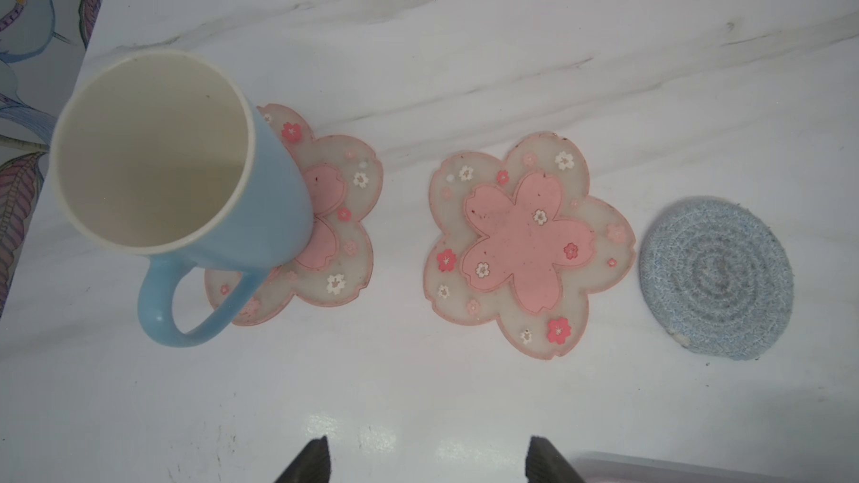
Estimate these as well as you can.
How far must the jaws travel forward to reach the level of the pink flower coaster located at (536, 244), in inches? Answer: 6.1
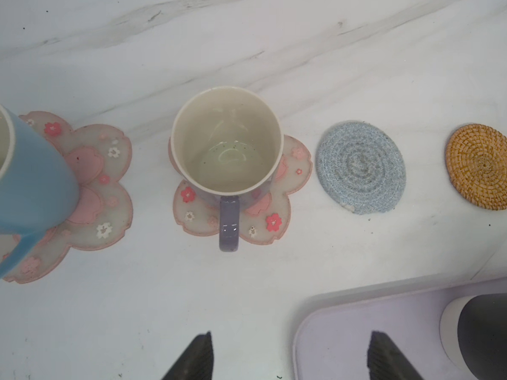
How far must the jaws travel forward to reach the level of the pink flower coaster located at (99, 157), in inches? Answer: 8.3
